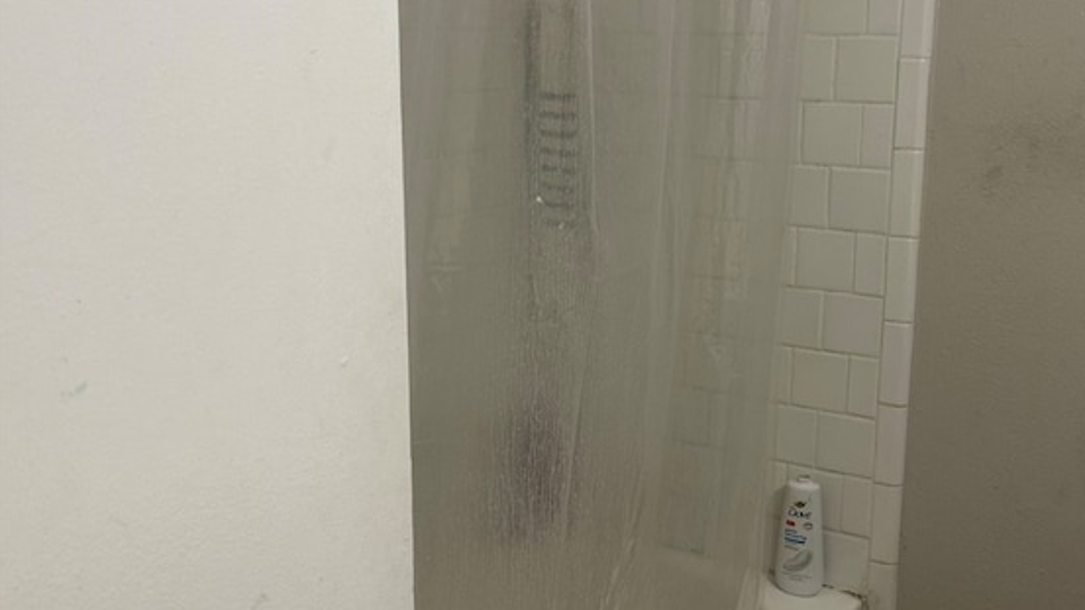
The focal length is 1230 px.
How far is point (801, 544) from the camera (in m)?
2.156
